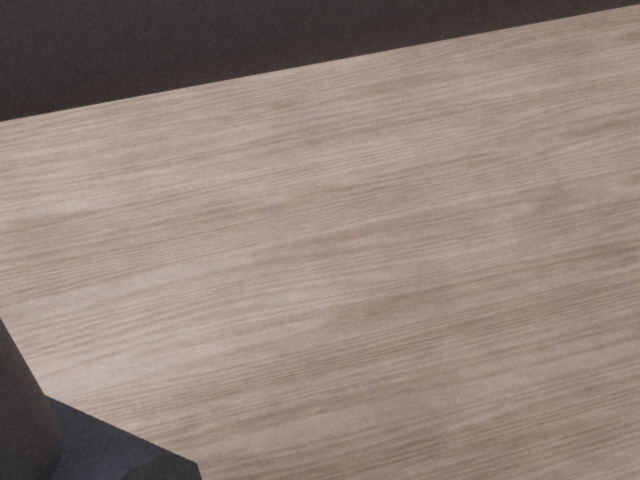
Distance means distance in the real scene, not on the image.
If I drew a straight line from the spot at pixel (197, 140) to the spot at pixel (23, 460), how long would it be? 42.8 cm
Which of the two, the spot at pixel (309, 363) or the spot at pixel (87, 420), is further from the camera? the spot at pixel (309, 363)
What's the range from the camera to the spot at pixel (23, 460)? 41.4 cm
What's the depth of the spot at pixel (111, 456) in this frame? 44.1 cm
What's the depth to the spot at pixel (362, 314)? 71.0 cm
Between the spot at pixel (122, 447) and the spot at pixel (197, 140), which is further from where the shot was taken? the spot at pixel (197, 140)
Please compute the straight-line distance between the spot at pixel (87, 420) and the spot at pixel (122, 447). 1.9 cm
